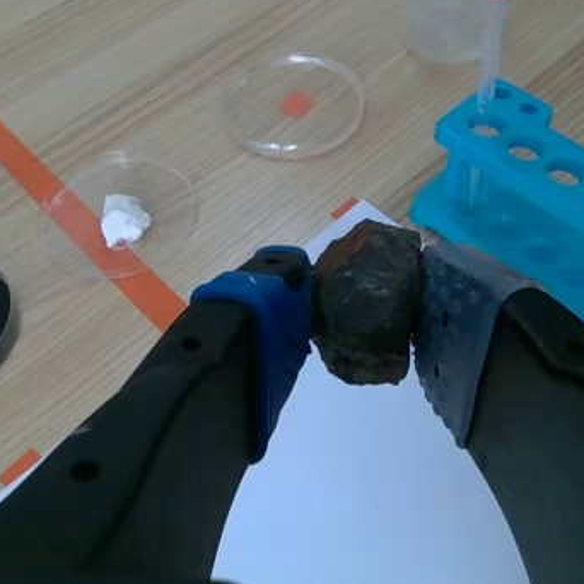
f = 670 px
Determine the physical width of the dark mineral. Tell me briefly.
Looks like 2.2 cm.
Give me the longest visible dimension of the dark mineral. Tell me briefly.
That's around 3.5 cm.
